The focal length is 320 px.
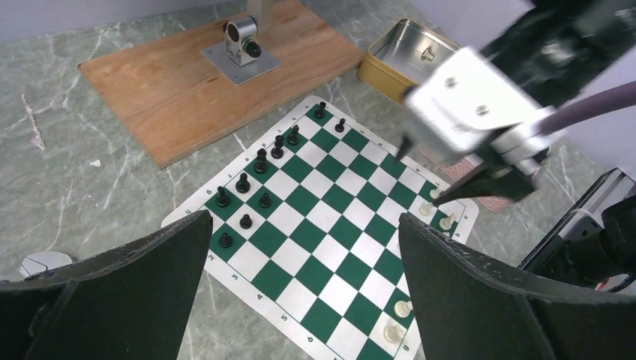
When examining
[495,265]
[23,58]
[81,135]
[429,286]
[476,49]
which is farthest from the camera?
[476,49]

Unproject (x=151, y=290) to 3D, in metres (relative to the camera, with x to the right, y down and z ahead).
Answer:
(-0.049, 0.032, 0.096)

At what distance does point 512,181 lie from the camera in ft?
0.671

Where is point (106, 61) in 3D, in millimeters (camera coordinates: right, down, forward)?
(-324, -186, 493)

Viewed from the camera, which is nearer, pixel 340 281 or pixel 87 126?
pixel 340 281

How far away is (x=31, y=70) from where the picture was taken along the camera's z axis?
467mm

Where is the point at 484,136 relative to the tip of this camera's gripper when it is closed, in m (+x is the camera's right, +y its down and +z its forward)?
(0.086, -0.039, 0.005)

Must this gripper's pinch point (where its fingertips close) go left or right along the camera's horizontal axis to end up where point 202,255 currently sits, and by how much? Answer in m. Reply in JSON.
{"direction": "left", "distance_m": 0.043}

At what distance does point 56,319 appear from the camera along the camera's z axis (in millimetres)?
61

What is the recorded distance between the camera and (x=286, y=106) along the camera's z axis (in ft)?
1.768

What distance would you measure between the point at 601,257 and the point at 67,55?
2.748 feet

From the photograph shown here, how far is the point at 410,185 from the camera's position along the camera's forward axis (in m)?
0.507

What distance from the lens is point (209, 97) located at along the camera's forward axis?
49.8 centimetres

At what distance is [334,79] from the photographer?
598mm

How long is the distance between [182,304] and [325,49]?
58.8 centimetres

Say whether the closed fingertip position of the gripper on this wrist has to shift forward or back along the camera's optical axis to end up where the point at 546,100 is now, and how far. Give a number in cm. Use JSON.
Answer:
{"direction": "forward", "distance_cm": 5.1}

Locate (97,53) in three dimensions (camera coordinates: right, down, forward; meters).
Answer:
(-0.349, -0.204, 0.509)

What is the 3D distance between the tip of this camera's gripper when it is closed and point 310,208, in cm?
29.8

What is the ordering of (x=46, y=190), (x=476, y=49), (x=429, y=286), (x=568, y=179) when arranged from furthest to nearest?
(x=476, y=49) → (x=568, y=179) → (x=46, y=190) → (x=429, y=286)

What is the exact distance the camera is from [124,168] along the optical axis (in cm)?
42.0

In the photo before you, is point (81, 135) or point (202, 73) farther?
point (202, 73)

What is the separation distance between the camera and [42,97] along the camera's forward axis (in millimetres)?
447

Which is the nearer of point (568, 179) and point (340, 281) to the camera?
point (340, 281)

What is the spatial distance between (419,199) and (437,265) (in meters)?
0.414

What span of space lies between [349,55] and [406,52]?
0.150m

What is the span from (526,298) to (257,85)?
524 millimetres

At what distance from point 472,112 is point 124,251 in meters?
0.154
